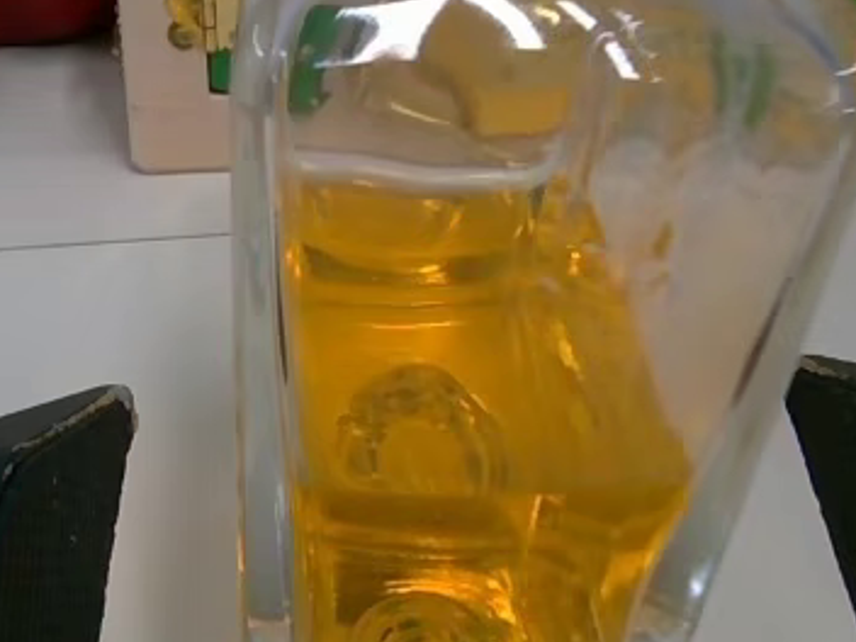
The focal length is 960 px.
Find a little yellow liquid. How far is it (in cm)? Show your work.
Position in the image: (494, 475)
Edges: (296, 506), (687, 495)
Size in pixels = √((687 - 296)² + (506 - 495)²) = 391 px
Real size ≈ 4.3 cm
Distance = focal length × real size / size in pixels = 960 × 4.3 / 391 = 10.6 cm
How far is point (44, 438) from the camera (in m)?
0.08
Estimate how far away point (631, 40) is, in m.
0.09
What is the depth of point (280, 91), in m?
0.09
